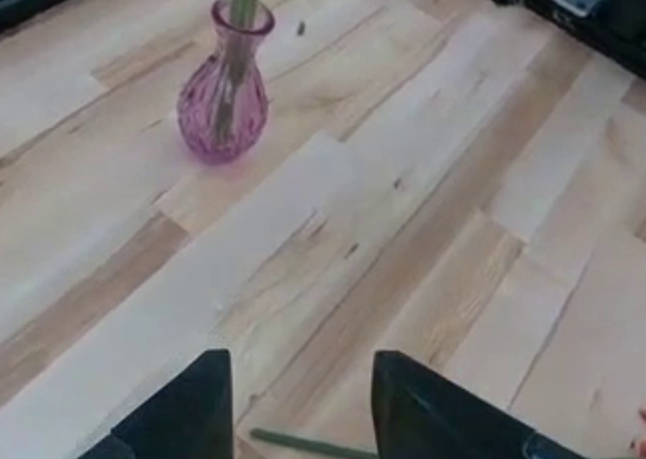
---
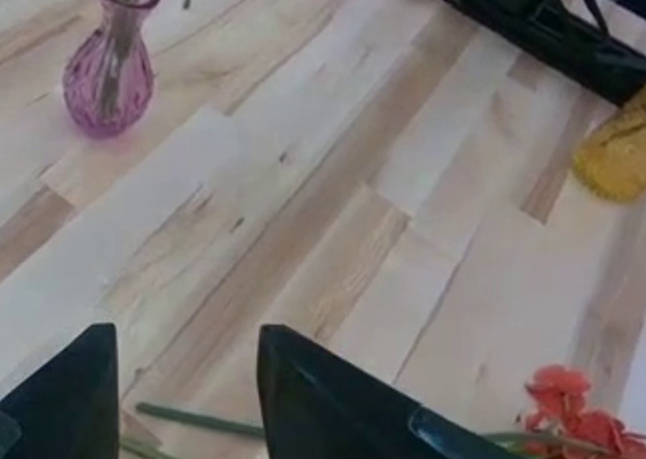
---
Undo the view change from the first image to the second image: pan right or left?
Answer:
Left.
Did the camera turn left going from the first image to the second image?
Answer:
No.
